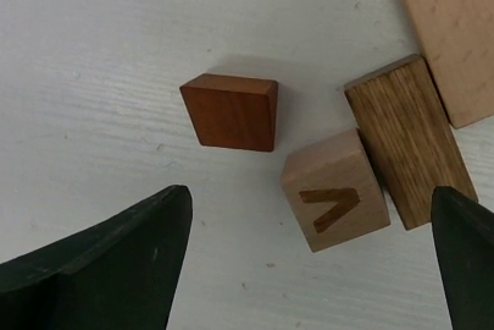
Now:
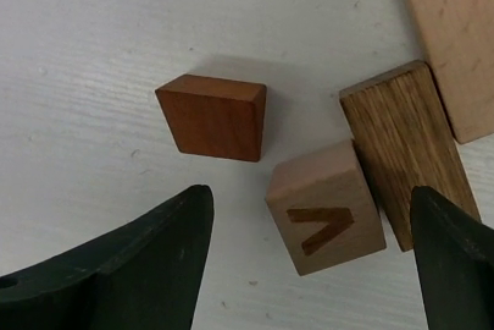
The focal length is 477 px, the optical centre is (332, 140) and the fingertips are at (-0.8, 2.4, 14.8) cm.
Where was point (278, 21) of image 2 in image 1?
[287, 23]
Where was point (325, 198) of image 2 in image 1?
[333, 180]
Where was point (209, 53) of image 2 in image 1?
[225, 53]
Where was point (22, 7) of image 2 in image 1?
[58, 18]
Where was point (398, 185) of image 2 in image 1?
[399, 167]
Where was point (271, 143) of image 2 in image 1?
[283, 133]
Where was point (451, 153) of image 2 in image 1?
[448, 138]
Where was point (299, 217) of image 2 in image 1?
[310, 198]
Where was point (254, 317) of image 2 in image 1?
[272, 297]
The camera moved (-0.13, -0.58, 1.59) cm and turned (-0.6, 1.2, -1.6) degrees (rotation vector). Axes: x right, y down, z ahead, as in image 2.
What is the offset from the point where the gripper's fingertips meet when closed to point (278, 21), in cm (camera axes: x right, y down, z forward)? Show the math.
Same point in image 1: (287, 23)
Lens distortion: small
With the camera's turn undone = (287, 23) rotated by (0.6, -1.2, 1.6) degrees = (280, 16)
Disparity in y = 16 - 21 = -5 px, too small to triangulate
Depth by eye ≈ 15.8 cm
Right of the camera = (x - centre x) × depth / focal length = (278 - 332) × 15.8 / 477 = -1.8 cm
Down from the camera = (y - centre y) × depth / focal length = (21 - 140) × 15.8 / 477 = -3.9 cm
From the fingertips = (right, down, depth) - fingertips = (-1.8, -3.9, 15.8) - (-0.8, 2.4, 14.8) = (-1.0, -6.3, 1.0) cm
Between the fingers? no
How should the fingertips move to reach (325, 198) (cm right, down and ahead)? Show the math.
Same point in image 1: (333, 180)
Lens distortion: small
With the camera's turn undone = (333, 180) rotated by (0.6, -1.2, 1.6) degrees = (322, 175)
Disparity in y = 175 - 198 = -23 px
Pixels from centre = 175 - 140 = 35 px
Depth = (focal length × move down - pixels from centre × move ahead) / disparity = (477 × (-0.58) - 35 × 1.59) / (-23) = (-276.66 - 55.65) / (-23) = -332.31 / (-23) = 14.4 cm
Right of the camera = (x - centre x) × depth / focal length = (325 - 332) × 14.4 / 477 = -0.2 cm
Down from the camera = (y - centre y) × depth / focal length = (198 - 140) × 14.4 / 477 = 1.8 cm
From the fingertips = (right, down, depth) - fingertips = (-0.2, 1.8, 14.4) - (-0.8, 2.4, 14.8) = (0.6, -0.6, -0.4) cm
Between the fingers? yes
